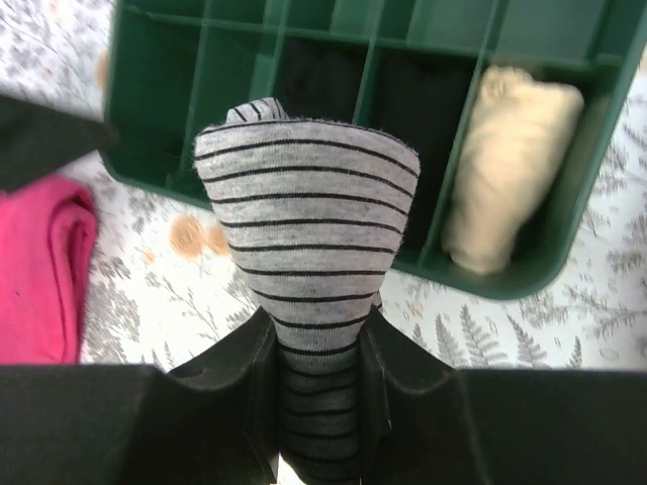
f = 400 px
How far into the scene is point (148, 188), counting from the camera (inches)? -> 10.6 inches
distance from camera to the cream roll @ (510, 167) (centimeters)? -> 21.2 centimeters
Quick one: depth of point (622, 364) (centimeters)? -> 24.8 centimeters
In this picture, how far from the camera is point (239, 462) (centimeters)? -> 6.6 centimeters
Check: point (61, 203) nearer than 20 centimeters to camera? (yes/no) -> no
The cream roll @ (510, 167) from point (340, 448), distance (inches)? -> 6.8 inches
